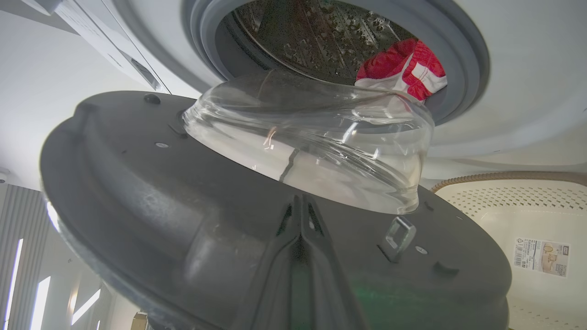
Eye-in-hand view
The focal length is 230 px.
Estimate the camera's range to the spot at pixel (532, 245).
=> 37.4 centimeters
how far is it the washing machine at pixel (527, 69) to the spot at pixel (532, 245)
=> 39.0 centimeters
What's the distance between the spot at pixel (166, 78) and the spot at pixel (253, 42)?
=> 15.9 centimeters
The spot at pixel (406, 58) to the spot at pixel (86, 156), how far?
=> 41.6 centimeters
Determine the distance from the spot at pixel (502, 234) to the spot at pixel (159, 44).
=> 66.2 centimeters
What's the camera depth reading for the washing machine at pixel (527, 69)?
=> 15.9 centimeters
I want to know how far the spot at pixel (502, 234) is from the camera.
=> 42.2 centimeters
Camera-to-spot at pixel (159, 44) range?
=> 28.0 centimeters
